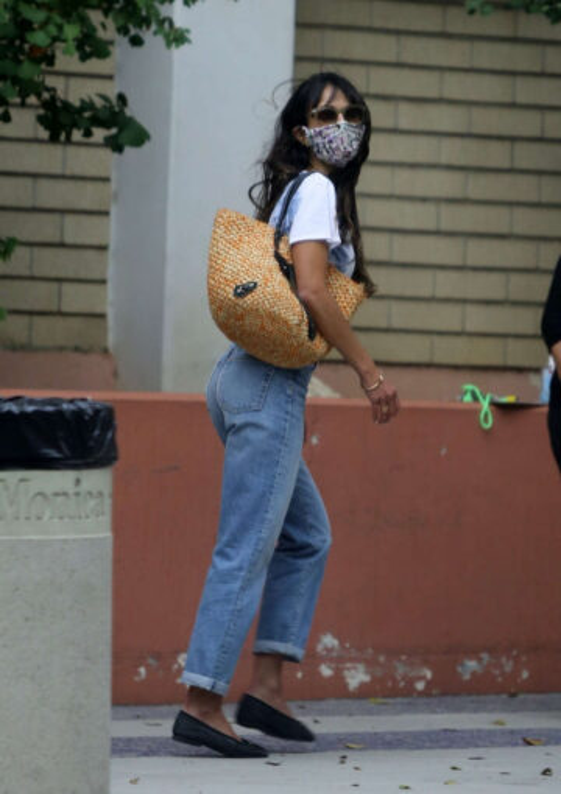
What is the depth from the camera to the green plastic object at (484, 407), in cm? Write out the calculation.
Edges: (462, 385), (493, 426)
True span across the view ~ 19.9 cm
Span in pixels = sqrt((493 - 462)**2 + (426 - 385)**2) = 51 px
Focal length ~ 3530 px
Depth = focal length * true span / span in pixels = 3530 * 19.9 / 51 = 1377.4 cm
